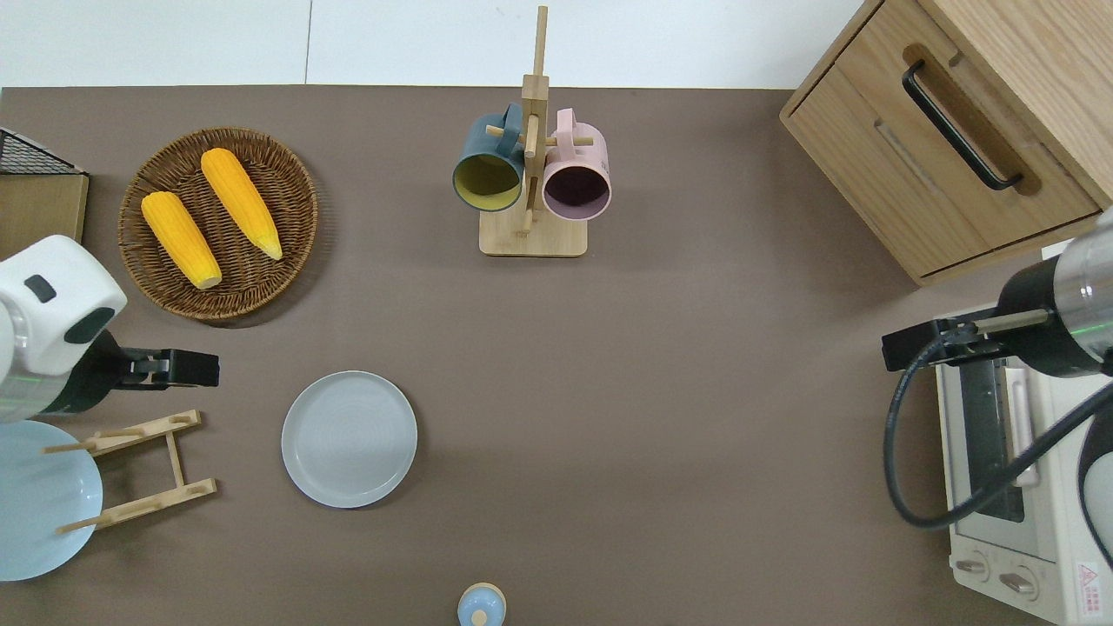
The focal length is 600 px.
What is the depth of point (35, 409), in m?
0.400
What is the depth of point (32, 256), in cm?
39.5
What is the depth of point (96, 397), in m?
0.453
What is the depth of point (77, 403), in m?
0.440
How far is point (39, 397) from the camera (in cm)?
39.5
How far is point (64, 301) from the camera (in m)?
0.389
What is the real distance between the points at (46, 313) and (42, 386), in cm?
4.9
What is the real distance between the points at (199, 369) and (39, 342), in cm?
13.7
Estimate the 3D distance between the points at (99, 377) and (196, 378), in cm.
7.1
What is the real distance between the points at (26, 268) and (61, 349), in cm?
5.8
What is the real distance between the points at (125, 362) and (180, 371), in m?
0.037
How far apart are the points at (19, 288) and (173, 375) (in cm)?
12.1
